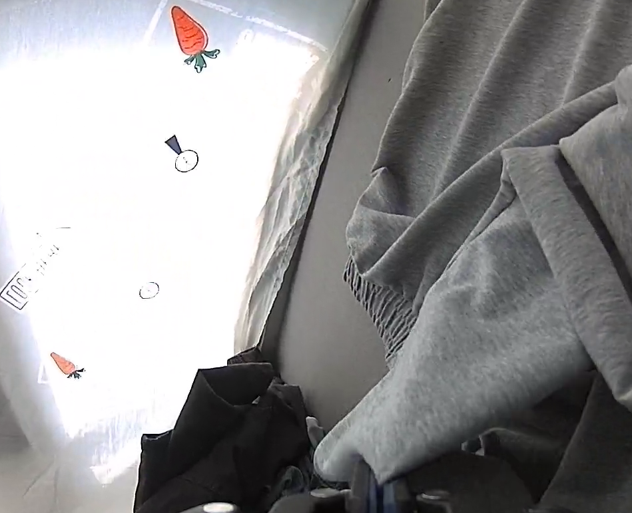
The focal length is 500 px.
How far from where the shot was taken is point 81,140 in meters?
0.48

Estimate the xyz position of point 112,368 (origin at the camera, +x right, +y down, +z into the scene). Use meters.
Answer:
(-0.313, 0.157, 0.706)

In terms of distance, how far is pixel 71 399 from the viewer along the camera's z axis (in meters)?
0.70

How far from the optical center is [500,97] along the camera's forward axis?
0.889 ft

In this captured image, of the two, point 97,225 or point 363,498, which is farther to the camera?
point 97,225

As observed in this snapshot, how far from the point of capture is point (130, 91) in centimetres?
47.1

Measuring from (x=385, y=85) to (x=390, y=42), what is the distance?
0.130 feet

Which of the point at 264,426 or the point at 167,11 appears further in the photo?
the point at 264,426

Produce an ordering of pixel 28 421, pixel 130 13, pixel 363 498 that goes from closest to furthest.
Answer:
pixel 363 498 → pixel 130 13 → pixel 28 421

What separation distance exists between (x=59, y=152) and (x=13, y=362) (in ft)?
1.08

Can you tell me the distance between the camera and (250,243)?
67.0 cm

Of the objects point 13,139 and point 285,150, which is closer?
point 13,139

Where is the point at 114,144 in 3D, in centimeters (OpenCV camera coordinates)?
(-21.6, -12.6, 50.2)

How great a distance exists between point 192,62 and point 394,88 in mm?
210

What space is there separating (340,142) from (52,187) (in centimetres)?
31.5

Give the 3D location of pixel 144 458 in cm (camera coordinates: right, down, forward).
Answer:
(-19.8, 21.4, 50.3)

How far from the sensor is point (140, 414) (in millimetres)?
802

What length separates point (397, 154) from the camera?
0.37 meters

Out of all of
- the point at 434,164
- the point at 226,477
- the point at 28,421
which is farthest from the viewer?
the point at 28,421

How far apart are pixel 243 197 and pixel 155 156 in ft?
0.42

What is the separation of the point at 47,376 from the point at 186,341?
8.87 inches

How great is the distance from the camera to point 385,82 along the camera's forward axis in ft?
1.39

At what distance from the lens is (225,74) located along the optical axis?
0.50 meters
